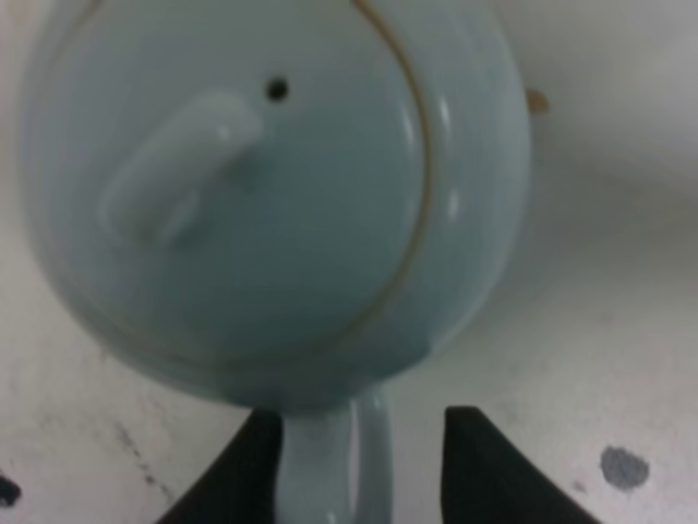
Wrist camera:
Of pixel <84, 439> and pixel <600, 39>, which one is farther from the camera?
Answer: Pixel <84, 439>.
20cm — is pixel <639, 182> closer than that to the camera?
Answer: Yes.
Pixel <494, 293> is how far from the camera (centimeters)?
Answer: ~14.5cm.
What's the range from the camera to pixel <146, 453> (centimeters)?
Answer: ~16.7cm.
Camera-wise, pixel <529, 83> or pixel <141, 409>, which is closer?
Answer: Pixel <529, 83>.
